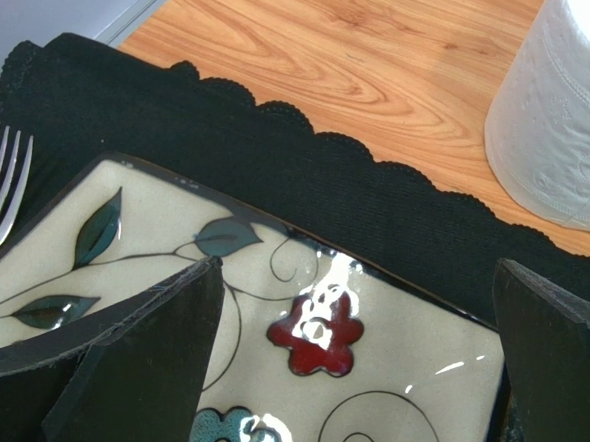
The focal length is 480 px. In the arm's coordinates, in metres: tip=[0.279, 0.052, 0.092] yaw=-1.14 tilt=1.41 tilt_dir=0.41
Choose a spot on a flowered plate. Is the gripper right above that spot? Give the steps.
Flowered plate: pixel (380, 386)
Where the gripper would land: (341, 332)
Offset right in the picture: about 0.017 m
Offset up in the picture: about -0.021 m
Picture right, in the arm's axes = (cos(yaw), sin(yaw)) = (cos(-1.14), sin(-1.14)) = (0.418, -0.909)
Picture up, in the arm's axes = (-sin(yaw), cos(yaw)) = (0.909, 0.418)
Move = offset right * picture right + offset up * picture up = 0.017 * (0.418, -0.909) + (-0.021) * (0.909, 0.418) = (-0.012, -0.024) m
New position = tip + move = (0.279, 0.052) + (-0.012, -0.024) = (0.267, 0.028) m
Length of the move = sqrt((-0.012)^2 + (-0.024)^2) = 0.027 m
Lined up (within 0.02 m)? 0.027 >= 0.02, so no
